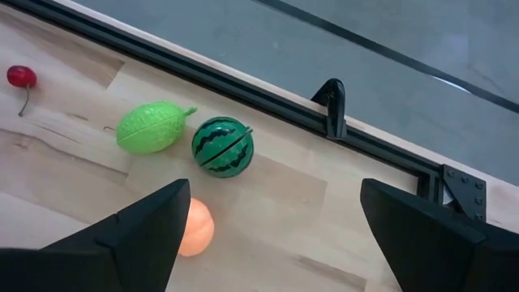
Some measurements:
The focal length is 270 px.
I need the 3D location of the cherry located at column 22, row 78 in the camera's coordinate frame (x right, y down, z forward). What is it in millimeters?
-242, -69, 269
